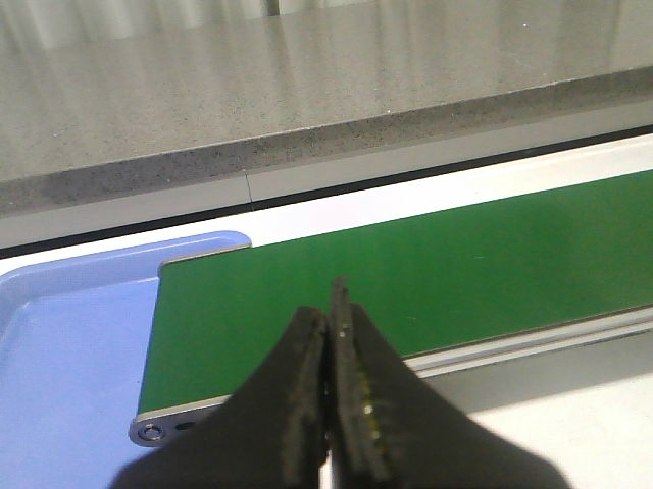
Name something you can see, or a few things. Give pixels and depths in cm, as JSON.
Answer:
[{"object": "light blue plastic tray", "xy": [61, 347], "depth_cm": 44.7}]

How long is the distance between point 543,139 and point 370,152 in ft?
0.750

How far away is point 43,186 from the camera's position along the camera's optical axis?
1.790ft

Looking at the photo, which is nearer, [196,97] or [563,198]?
[563,198]

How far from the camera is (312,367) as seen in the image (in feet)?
0.284

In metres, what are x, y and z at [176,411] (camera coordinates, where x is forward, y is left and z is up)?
(0.303, 0.091, -0.114)

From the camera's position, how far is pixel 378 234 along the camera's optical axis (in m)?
0.426

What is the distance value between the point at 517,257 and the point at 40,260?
50.1 centimetres

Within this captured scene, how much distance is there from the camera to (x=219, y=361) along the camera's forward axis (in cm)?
33.2

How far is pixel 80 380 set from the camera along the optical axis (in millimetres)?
413

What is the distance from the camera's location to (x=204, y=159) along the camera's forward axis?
0.564 m

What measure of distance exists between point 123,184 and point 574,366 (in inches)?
18.78

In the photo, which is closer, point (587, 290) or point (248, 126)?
point (587, 290)

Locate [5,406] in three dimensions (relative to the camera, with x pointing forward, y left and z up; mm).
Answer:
(398, 255, -147)

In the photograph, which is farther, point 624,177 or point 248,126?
point 248,126

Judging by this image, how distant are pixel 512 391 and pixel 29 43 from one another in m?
1.187

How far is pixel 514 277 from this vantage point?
0.363 meters

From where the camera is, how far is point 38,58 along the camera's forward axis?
100.7 centimetres
